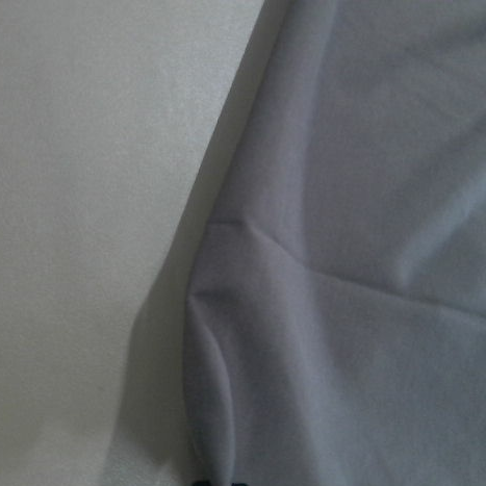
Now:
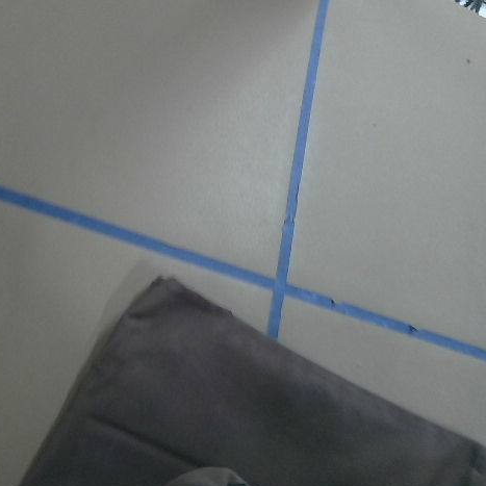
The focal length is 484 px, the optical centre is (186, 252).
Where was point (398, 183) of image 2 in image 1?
out of view
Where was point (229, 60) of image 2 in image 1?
out of view
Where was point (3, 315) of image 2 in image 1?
out of view
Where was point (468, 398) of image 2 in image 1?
out of view
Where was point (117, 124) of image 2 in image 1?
out of view
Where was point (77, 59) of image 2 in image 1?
out of view
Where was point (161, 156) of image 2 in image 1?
out of view
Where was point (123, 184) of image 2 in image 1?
out of view
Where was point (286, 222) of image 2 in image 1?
out of view
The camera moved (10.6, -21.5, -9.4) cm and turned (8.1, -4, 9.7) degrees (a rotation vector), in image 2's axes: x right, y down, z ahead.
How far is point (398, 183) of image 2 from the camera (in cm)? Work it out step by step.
In image 1: out of view, so can't triangulate
Depth ≈ 45.7 cm
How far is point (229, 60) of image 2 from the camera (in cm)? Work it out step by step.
In image 1: out of view, so can't triangulate
Depth ≈ 43.3 cm
